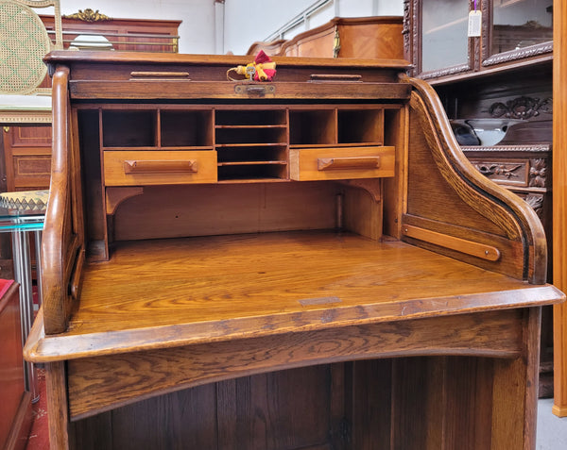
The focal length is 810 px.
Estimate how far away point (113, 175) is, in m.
1.784
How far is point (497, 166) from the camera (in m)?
2.551
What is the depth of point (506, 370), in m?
1.669
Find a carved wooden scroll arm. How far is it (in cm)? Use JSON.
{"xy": [62, 215], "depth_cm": 150.6}
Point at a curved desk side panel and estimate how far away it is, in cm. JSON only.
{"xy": [464, 202], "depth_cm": 177.6}
